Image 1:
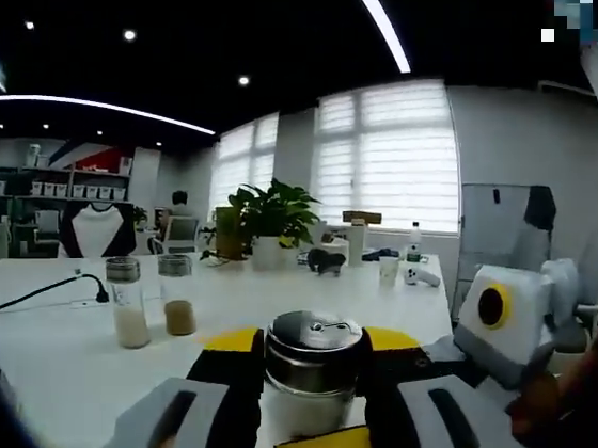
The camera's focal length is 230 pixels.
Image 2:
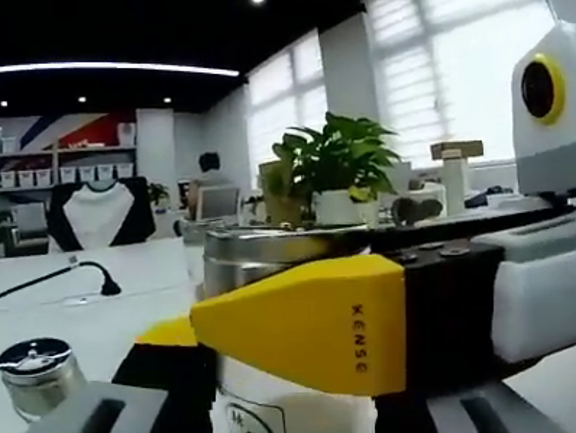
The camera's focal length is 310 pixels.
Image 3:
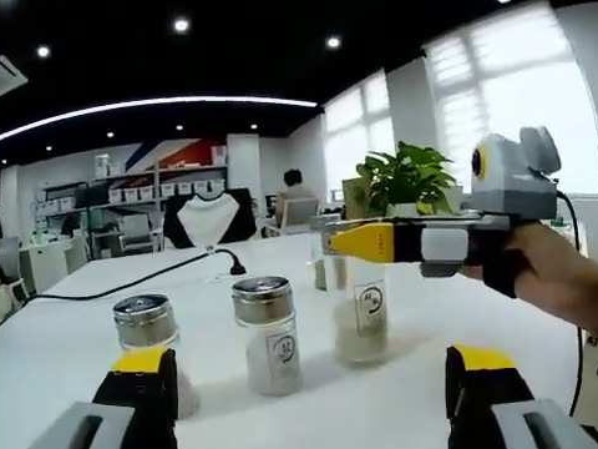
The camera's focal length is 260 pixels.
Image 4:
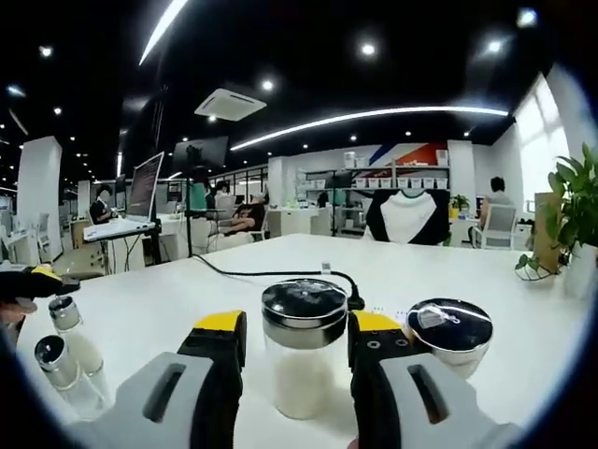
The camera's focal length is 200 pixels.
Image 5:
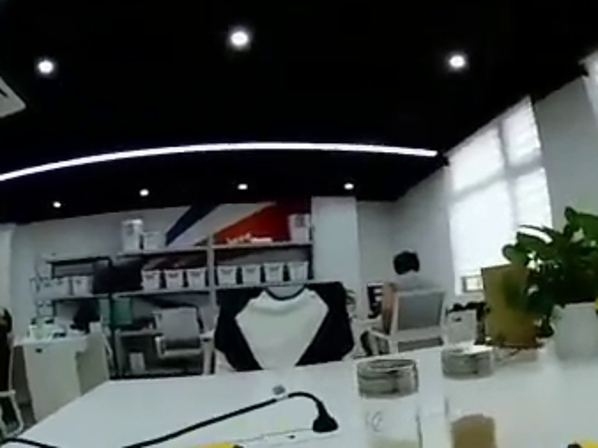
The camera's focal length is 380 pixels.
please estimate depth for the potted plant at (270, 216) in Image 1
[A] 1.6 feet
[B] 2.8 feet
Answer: B
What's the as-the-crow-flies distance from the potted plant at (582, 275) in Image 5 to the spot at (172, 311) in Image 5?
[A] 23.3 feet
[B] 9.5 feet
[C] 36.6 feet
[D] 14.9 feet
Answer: D
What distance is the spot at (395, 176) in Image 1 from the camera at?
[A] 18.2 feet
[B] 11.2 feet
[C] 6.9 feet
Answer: C
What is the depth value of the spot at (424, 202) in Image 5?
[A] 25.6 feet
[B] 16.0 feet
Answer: B
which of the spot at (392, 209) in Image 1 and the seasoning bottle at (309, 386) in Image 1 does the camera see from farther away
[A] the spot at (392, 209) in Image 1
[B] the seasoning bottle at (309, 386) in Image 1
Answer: A
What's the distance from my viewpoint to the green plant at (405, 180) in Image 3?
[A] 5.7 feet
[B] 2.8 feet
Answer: B
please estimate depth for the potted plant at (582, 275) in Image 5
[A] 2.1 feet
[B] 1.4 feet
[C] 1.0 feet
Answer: A
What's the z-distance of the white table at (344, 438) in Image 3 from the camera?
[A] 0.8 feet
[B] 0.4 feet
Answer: B
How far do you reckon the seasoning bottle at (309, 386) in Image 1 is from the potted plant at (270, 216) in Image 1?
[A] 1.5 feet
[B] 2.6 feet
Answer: B
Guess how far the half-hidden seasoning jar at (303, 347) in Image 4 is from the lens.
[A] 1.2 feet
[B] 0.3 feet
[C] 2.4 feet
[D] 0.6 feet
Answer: B
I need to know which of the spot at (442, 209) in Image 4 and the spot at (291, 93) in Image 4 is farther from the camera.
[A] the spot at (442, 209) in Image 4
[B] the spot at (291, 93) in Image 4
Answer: B
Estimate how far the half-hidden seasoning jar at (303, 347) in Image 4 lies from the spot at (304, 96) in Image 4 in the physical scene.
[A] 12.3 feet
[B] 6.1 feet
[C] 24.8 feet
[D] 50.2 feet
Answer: A
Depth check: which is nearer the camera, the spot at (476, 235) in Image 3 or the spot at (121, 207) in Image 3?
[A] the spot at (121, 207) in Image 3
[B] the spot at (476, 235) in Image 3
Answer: B
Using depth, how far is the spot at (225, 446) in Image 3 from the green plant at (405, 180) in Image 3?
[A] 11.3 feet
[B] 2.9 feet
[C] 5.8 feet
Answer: B
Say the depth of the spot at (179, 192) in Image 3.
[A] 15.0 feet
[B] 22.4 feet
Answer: A
